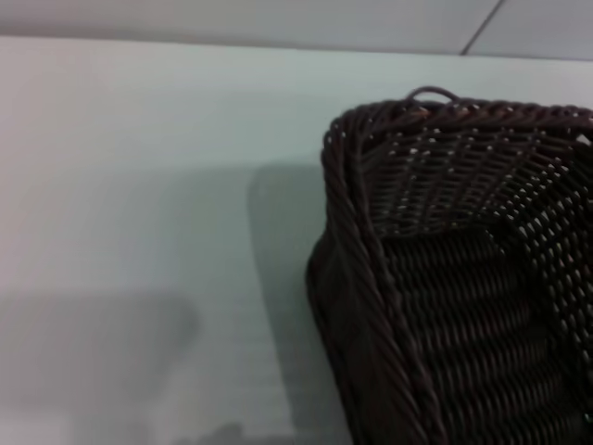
Question: Point (439, 130) vs point (298, 14), which is nearer the lens? Reply in plain English.
Answer: Point (439, 130) is in front.

Question: Which is closer: point (502, 47), point (224, 167)? Reply in plain English.
Answer: Point (224, 167) is nearer.

Question: How distant is point (298, 14) from point (224, 167), in meters? Reply in plain English.
Answer: It comes to 0.134 m.

